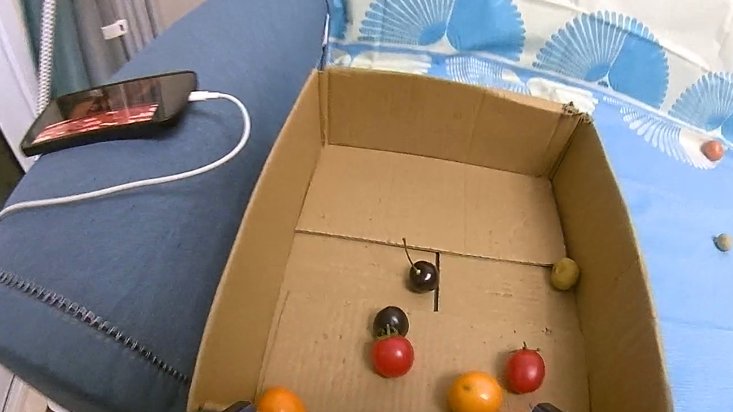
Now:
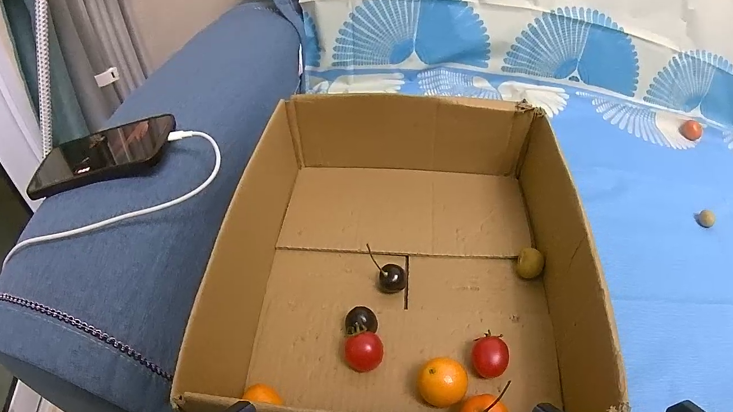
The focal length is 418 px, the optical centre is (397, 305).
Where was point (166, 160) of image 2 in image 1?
[184, 123]
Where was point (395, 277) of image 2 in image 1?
[427, 276]
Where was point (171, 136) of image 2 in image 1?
[192, 96]
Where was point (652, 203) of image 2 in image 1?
[674, 221]
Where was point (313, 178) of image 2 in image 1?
[338, 158]
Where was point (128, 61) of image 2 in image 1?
[138, 17]
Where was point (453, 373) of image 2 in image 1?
[489, 388]
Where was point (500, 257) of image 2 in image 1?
[533, 264]
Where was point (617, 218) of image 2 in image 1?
[642, 233]
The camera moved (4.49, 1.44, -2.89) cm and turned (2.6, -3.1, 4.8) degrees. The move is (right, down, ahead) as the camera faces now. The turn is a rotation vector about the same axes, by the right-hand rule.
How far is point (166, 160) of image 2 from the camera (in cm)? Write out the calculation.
Same point in image 1: (184, 123)
Lens distortion: too large to triangulate
Estimated depth ≈ 31.4 cm
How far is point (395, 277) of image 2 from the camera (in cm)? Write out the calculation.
Same point in image 1: (427, 276)
Lens distortion: small
Without the rotation = (427, 276) rotated by (-2.6, 3.1, -4.8) degrees = (448, 292)
Shift in x = 448 - 395 = 53 px
Pixels from centre = 448 - 397 = 51 px
Depth = (focal length * move right - pixels from centre * move ahead) / shift = (418 * 4.49 - 51 * (-2.89)) / 53 = (1876.82 - (-147.39)) / 53 = 2024.21 / 53 = 38.2 cm
